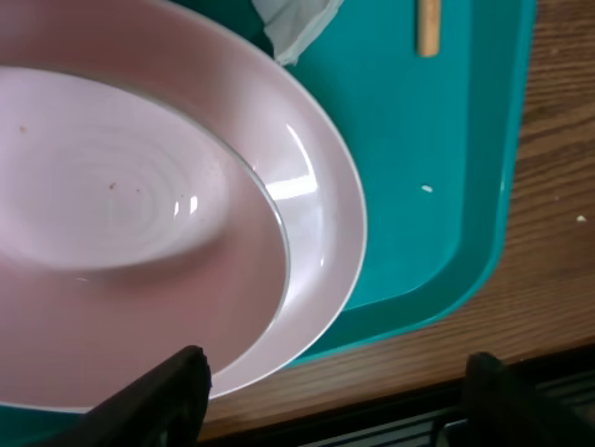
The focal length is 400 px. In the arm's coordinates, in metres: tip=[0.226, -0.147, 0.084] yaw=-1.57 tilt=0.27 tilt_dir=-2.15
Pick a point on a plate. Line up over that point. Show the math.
Plate: at (112, 224)
Where the gripper would land: (292, 202)
Offset right in the picture ≈ -0.067 m
Offset up in the picture ≈ -0.005 m
Picture right, in the arm's axes = (cos(yaw), sin(yaw)) = (cos(-1.57), sin(-1.57)) = (0.001, -1.000)
Picture up, in the arm's axes = (-sin(yaw), cos(yaw)) = (1.000, 0.001)
Move = offset right × picture right + offset up × picture up = -0.067 × (0.001, -1.000) + (-0.005) × (1.000, 0.001) = (-0.005, 0.067) m
Goal = tip + move = (0.226, -0.147) + (-0.005, 0.067) = (0.221, -0.080) m
Length of the move = √((-0.005)² + 0.067²) = 0.067 m
Lined up before the move (within 0.02 m)? 0.067 ≥ 0.02, so no
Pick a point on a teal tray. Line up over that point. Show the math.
Teal tray: at (424, 112)
Where the gripper would land: (292, 202)
Offset right in the picture ≈ 0.056 m
Offset up in the picture ≈ 0.028 m
Picture right, in the arm's axes = (cos(yaw), sin(yaw)) = (cos(-1.57), sin(-1.57)) = (0.001, -1.000)
Picture up, in the arm's axes = (-sin(yaw), cos(yaw)) = (1.000, 0.001)
Move = offset right × picture right + offset up × picture up = 0.056 × (0.001, -1.000) + 0.028 × (1.000, 0.001) = (0.028, -0.056) m
Goal = tip + move = (0.226, -0.147) + (0.028, -0.056) = (0.254, -0.203) m
Length of the move = √(0.028² + (-0.056)²) = 0.063 m
Lined up before the move (within 0.02 m)? 0.063 ≥ 0.02, so no
